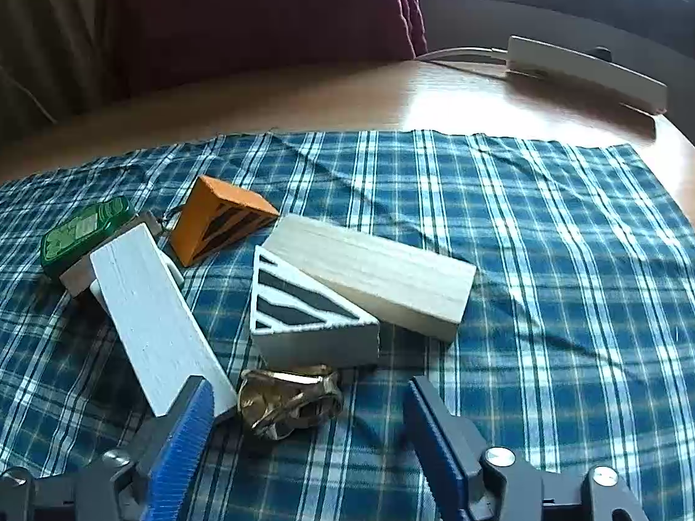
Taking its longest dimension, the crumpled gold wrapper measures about 36 mm.
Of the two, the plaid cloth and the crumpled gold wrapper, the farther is the plaid cloth.
